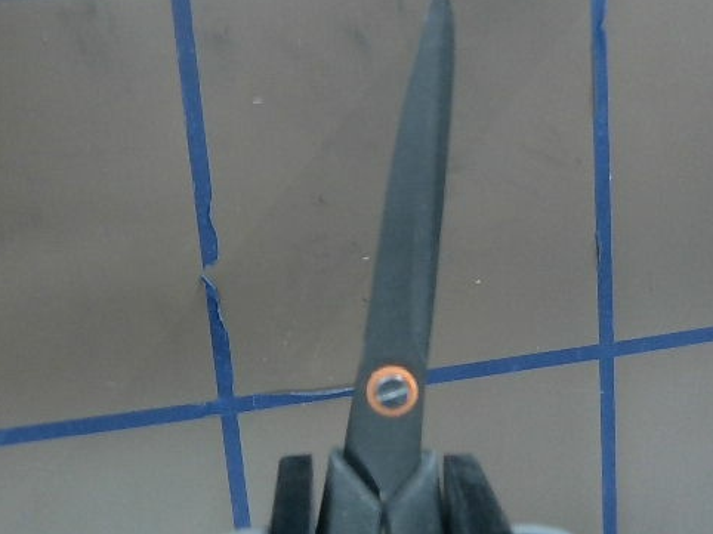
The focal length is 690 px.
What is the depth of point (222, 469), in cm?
40.5
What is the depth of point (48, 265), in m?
0.373
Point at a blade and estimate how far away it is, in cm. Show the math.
Position in the image: (385, 428)
Edges: (378, 491), (420, 39)
Apparent span = √((420 − 378)² + (491 − 39)²) = 454 px
Real span ≈ 9.5 cm
Depth = focal length × real span ÷ apparent span = 690 × 9.5 ÷ 454 = 14.4 cm
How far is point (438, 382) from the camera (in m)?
0.418
